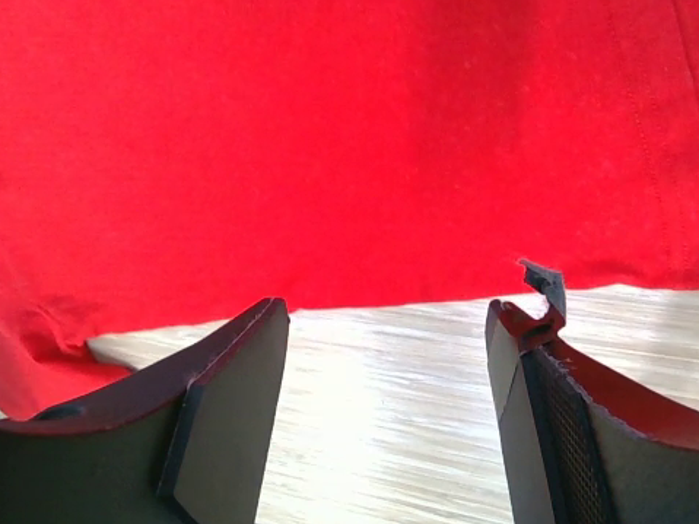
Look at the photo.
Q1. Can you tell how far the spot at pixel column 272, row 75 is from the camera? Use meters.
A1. roughly 0.244 meters

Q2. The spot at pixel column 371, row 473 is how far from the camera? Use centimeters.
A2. roughly 35.5 centimeters

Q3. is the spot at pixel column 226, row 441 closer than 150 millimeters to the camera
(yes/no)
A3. yes

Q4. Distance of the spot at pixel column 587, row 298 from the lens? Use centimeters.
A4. roughly 24.5 centimeters

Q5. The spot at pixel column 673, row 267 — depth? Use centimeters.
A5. roughly 22.0 centimeters

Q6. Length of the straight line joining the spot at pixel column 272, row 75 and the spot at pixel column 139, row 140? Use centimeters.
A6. roughly 8.6 centimeters

